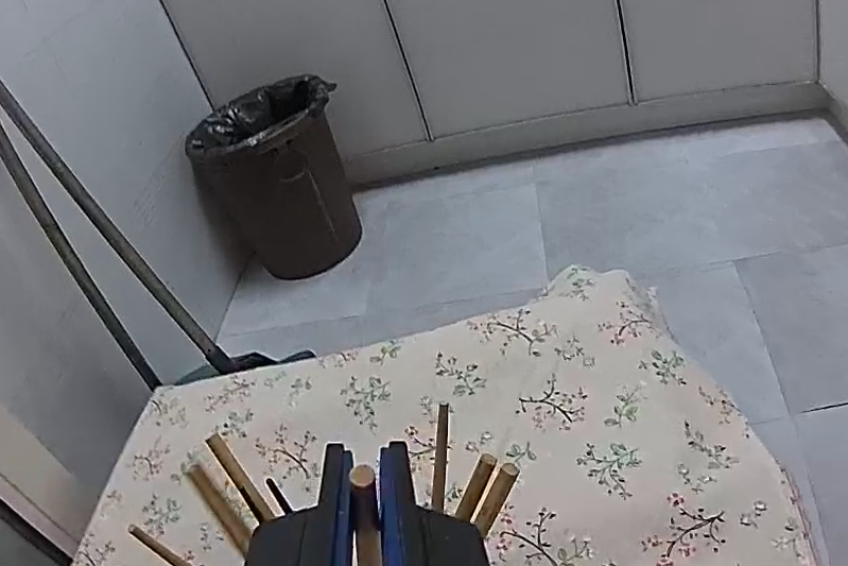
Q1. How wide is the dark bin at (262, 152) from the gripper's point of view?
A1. approximately 23.1 cm

